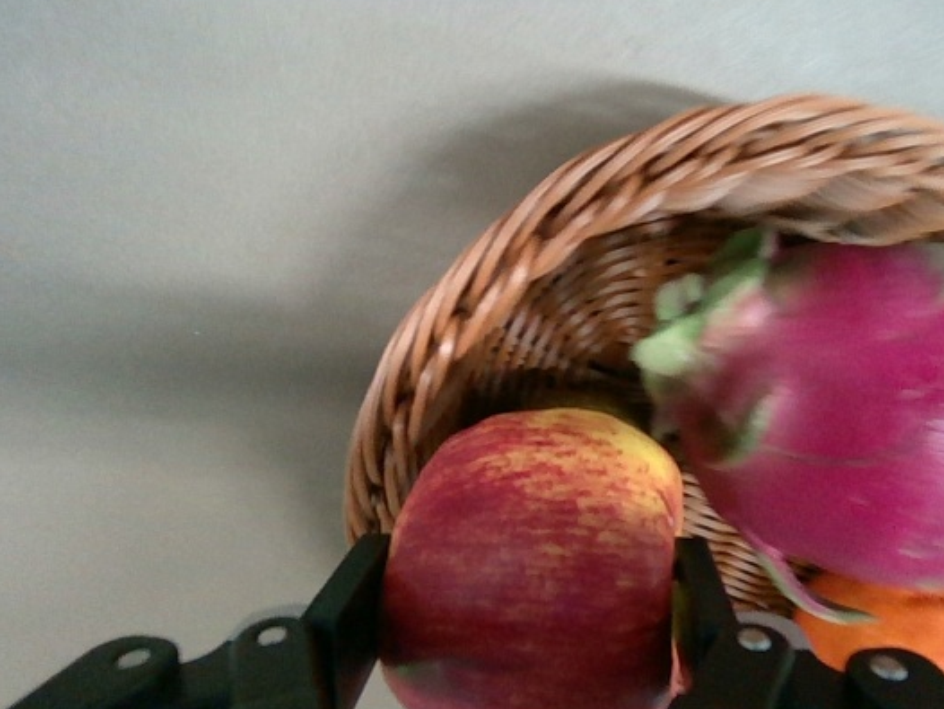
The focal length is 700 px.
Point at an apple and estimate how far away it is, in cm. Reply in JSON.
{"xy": [524, 611], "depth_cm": 12.3}
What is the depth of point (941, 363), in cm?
16.6
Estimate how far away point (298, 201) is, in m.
0.216
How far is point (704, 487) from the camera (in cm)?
20.4
